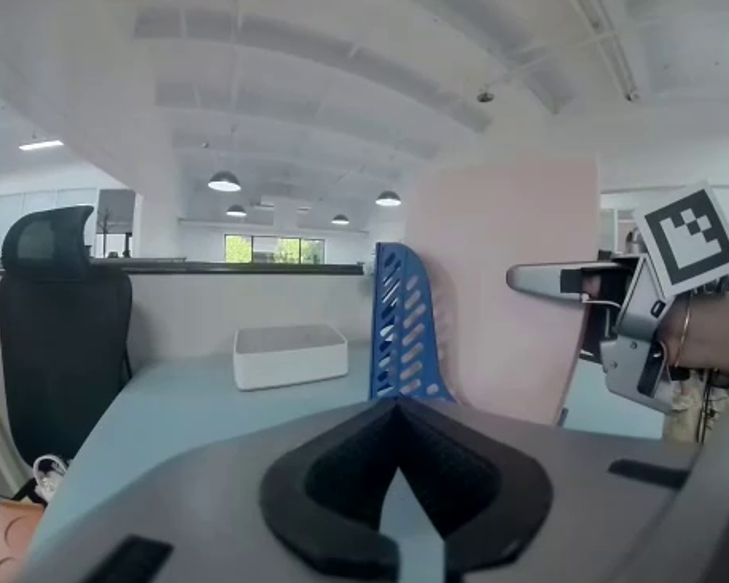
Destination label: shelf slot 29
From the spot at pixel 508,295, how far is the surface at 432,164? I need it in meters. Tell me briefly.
Roughly 4.90 metres.

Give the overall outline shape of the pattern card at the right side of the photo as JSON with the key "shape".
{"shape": "square"}

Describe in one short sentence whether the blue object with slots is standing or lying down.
The blue slotted object is standing upright.

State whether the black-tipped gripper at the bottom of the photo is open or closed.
Closed, tips together

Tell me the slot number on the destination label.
Slot 29

